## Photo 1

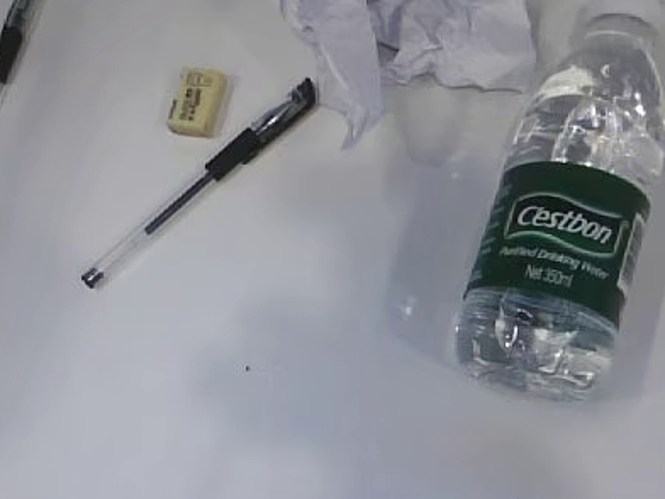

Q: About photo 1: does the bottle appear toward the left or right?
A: Right
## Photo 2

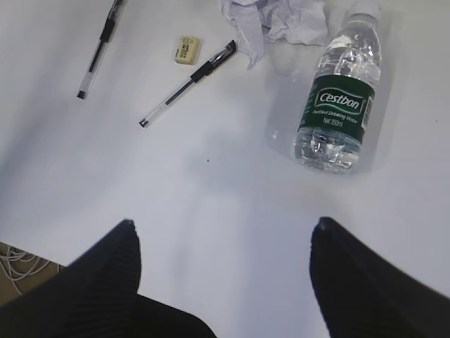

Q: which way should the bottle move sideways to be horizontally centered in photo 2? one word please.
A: Left
